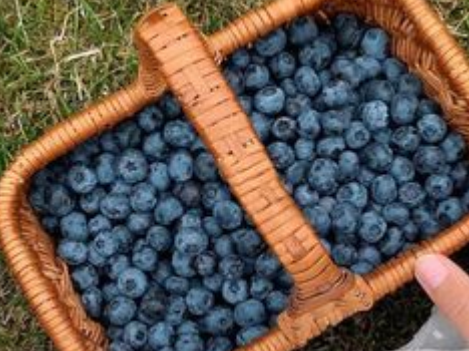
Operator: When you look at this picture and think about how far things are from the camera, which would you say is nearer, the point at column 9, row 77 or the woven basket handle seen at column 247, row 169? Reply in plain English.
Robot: It looks like the woven basket handle seen at column 247, row 169 is nearer.
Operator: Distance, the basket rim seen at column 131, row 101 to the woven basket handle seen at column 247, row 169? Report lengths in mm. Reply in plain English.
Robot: Looks like 104 mm.
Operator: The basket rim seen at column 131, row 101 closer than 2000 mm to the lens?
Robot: Yes.
